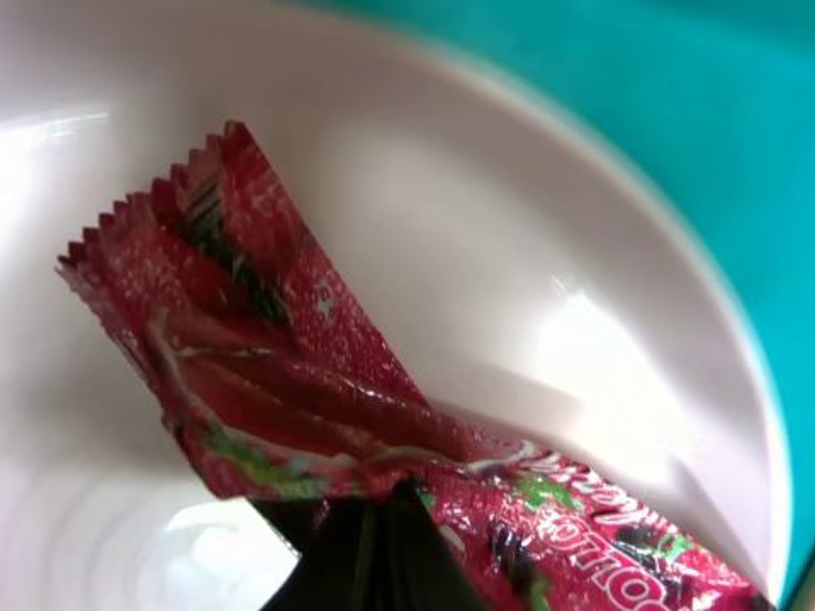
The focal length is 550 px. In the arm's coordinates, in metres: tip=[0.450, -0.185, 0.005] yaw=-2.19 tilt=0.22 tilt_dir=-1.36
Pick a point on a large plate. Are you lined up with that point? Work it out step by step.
Large plate: pixel (26, 503)
Where the gripper would land: (367, 471)
Offset right in the image ~ -0.062 m
Offset up in the image ~ -0.004 m
Image right, in the arm's axes = (cos(yaw), sin(yaw)) = (cos(-2.19), sin(-2.19)) = (-0.580, -0.814)
Image up, in the arm's axes = (-sin(yaw), cos(yaw)) = (0.814, -0.580)
Move = offset right * image right + offset up * image up = -0.062 * (-0.580, -0.814) + (-0.004) * (0.814, -0.580) = (0.033, 0.053) m
New position = tip + move = (0.450, -0.185) + (0.033, 0.053) = (0.483, -0.132) m
Length of the move = sqrt(0.033**2 + 0.053**2) = 0.062 m
Lined up (within 0.02 m)? 0.062 >= 0.02, so no
